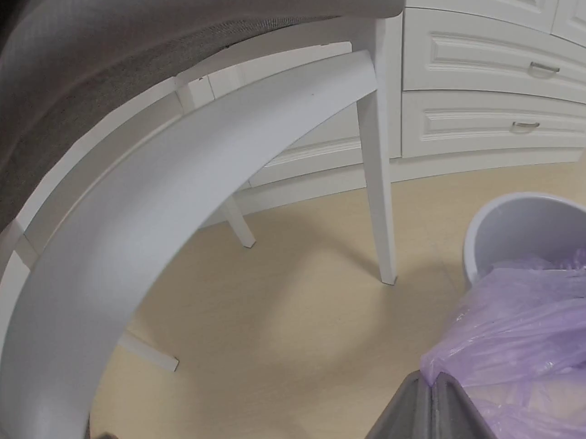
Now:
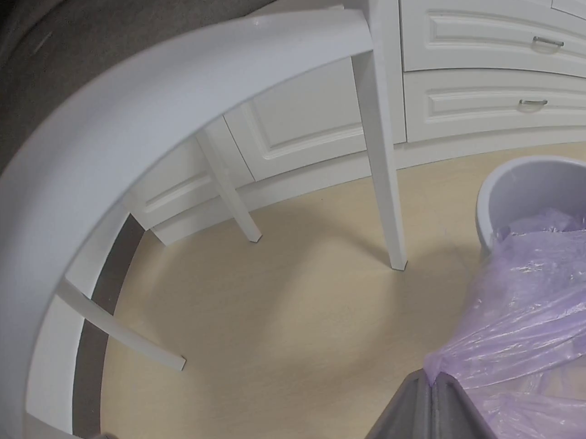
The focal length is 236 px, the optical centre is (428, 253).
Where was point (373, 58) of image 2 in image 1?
[376, 95]
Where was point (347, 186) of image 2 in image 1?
[341, 197]
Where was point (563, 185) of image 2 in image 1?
[545, 219]
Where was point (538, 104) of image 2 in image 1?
[530, 126]
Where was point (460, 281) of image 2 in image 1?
[445, 298]
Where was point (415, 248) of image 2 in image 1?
[405, 264]
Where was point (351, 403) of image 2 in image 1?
[341, 409]
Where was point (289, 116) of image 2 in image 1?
hidden
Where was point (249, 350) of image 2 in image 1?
[242, 355]
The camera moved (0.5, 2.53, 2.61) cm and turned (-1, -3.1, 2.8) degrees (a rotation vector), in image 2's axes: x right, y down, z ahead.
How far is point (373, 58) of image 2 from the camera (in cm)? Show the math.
Match in image 1: (376, 95)
Lens distortion: too large to triangulate
Estimated depth ≈ 17.4 cm
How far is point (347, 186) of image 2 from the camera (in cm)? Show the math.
Match in image 1: (341, 197)
Lens distortion: small
Corrected for the turn = (341, 197) rotated by (1, 3.1, -2.8) degrees = (352, 198)
Disparity in y = 198 − 186 = 12 px
Pixels from centre = 198 − 253 = -55 px
Depth = (focal length × move down − pixels from centre × move ahead) / disparity = (236 × 2.53 − (-55) × 2.61) / 12 = (597.08 − (-143.55)) / 12 = 740.63 / 12 = 61.7 cm
